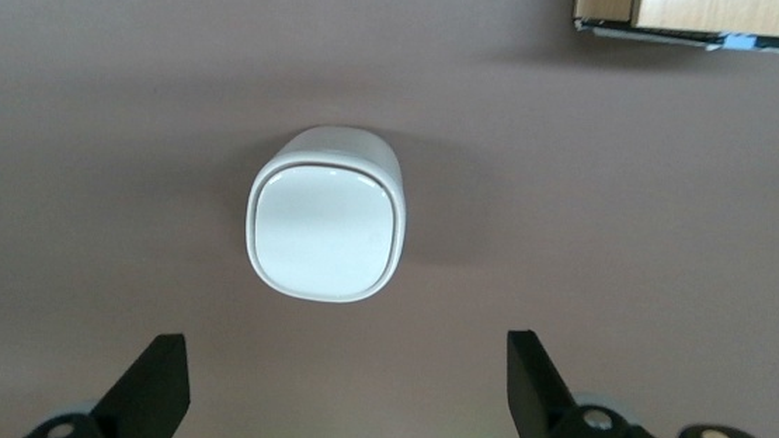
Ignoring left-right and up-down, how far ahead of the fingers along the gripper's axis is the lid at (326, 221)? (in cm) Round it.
29 cm
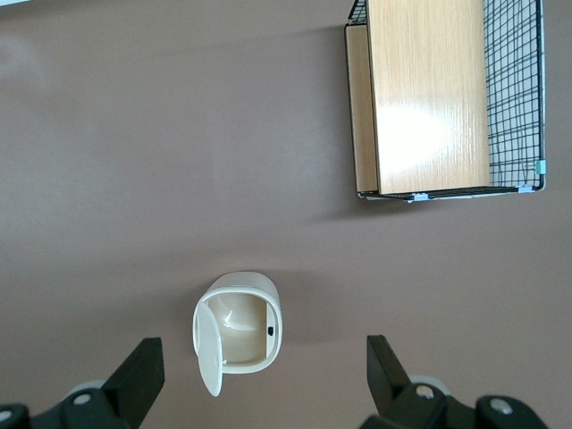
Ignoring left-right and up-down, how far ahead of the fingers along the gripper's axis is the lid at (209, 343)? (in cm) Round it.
33 cm
